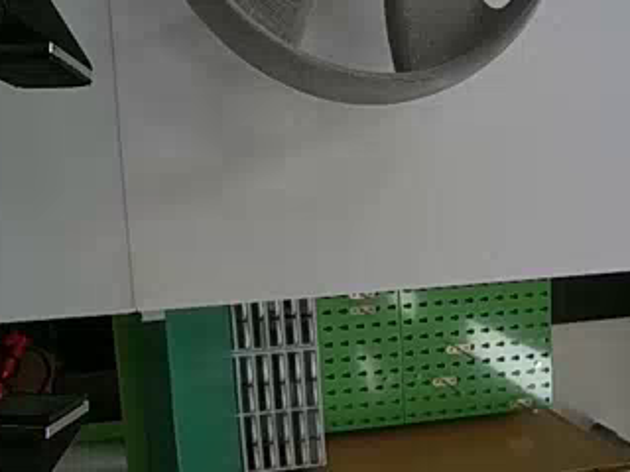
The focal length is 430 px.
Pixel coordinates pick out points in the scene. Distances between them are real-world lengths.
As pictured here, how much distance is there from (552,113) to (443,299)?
97.9cm

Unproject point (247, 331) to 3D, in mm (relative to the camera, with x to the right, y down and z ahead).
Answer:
(-176, 246, 1085)

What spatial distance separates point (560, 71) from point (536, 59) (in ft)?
0.08

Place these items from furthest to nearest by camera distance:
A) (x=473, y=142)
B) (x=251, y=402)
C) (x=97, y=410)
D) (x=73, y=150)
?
1. (x=97, y=410)
2. (x=251, y=402)
3. (x=473, y=142)
4. (x=73, y=150)

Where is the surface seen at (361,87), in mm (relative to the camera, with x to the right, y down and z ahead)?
(28, -90, 259)

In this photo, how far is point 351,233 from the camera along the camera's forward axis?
0.38 m

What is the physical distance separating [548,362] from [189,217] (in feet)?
4.54

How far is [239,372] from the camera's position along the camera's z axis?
1.08 metres

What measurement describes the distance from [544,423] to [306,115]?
136.3 cm

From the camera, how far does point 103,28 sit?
1.132 feet

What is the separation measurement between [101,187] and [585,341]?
161.6cm

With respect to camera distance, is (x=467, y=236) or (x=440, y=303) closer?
(x=467, y=236)

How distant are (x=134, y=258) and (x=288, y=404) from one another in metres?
0.86

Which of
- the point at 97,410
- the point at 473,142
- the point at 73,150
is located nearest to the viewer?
the point at 73,150

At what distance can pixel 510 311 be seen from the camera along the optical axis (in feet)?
4.39

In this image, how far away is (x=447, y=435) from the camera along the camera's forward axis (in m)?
1.27

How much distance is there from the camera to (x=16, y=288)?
1.135ft

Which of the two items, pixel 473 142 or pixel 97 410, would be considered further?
pixel 97 410

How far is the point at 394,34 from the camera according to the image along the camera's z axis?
0.31 metres

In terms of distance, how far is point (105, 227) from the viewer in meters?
0.35

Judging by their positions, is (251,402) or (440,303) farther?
(440,303)

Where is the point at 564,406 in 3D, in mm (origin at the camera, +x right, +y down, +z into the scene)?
(850, 583, 1475)

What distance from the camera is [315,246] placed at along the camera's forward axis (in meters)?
0.38
